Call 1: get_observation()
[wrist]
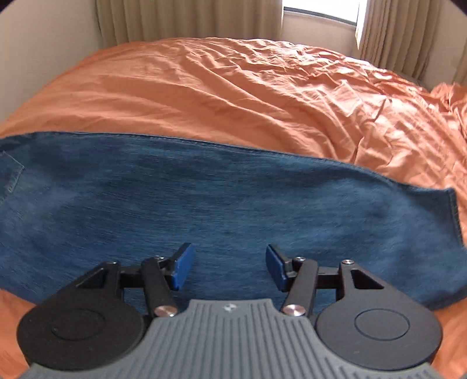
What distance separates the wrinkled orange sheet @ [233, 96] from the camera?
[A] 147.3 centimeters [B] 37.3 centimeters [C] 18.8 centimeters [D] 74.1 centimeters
[B]
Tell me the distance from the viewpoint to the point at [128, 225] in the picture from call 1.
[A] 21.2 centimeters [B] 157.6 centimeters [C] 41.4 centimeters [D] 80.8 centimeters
[A]
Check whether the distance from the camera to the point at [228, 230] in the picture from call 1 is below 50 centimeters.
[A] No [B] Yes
[B]
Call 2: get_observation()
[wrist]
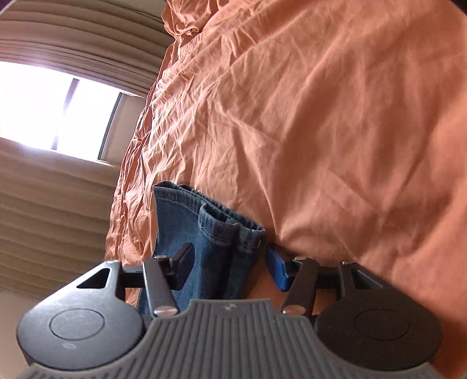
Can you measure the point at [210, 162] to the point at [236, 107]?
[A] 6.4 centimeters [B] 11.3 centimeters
[A]
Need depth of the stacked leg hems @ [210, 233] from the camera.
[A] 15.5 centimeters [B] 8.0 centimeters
[A]
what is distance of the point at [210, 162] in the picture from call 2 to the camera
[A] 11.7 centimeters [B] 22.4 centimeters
[B]
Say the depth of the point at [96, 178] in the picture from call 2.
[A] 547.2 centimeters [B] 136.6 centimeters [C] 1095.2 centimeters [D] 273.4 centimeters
[B]
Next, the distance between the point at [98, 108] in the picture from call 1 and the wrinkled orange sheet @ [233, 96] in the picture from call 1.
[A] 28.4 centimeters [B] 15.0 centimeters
[A]
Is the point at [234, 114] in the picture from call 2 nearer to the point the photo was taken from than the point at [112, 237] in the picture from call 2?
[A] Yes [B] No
[A]
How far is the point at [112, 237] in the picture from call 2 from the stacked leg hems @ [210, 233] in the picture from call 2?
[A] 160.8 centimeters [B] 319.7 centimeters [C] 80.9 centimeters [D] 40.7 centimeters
[C]
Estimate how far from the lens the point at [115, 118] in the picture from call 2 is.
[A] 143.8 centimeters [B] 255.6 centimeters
[A]
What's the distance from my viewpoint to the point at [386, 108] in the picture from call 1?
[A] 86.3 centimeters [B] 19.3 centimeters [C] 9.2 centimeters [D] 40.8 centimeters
[D]
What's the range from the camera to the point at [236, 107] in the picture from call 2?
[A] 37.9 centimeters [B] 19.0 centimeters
[B]
